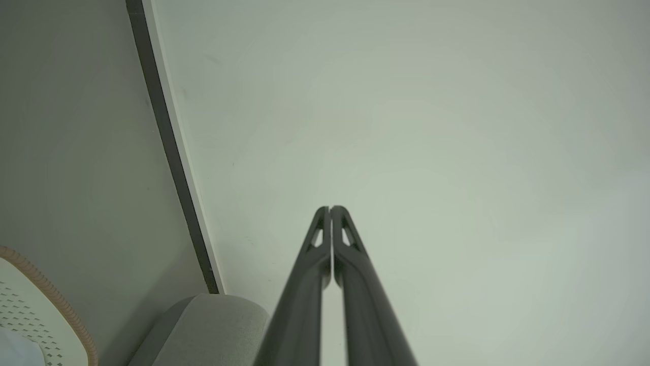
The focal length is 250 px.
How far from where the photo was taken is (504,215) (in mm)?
782

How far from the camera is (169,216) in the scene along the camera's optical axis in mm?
764

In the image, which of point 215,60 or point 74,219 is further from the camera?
point 215,60

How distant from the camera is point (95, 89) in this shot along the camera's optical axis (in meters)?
0.501

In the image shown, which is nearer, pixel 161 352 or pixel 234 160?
pixel 161 352

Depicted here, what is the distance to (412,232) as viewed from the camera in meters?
0.834

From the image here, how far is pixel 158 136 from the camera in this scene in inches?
27.62

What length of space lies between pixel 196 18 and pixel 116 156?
1.243 feet

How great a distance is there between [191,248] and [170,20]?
70.0cm

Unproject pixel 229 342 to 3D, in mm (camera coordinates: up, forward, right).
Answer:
(-364, 594, -233)

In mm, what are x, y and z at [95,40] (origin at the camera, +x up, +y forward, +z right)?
(324, 490, -485)

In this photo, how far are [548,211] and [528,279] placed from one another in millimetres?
304

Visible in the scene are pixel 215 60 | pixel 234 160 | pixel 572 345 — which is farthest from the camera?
pixel 572 345

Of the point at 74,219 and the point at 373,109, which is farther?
the point at 373,109

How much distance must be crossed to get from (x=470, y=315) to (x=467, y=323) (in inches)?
2.05

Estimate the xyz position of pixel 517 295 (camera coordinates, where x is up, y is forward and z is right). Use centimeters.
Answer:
(-39.8, 94.0, 75.4)

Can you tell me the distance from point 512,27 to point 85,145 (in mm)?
971

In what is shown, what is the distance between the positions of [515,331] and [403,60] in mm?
1210

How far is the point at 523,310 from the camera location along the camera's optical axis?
3.206ft

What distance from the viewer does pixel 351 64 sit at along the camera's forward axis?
1.991 ft

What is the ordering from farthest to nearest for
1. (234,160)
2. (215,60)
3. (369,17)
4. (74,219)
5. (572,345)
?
(572,345)
(234,160)
(215,60)
(369,17)
(74,219)

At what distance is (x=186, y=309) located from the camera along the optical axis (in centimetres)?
66.7

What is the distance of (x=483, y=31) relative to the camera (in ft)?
1.829
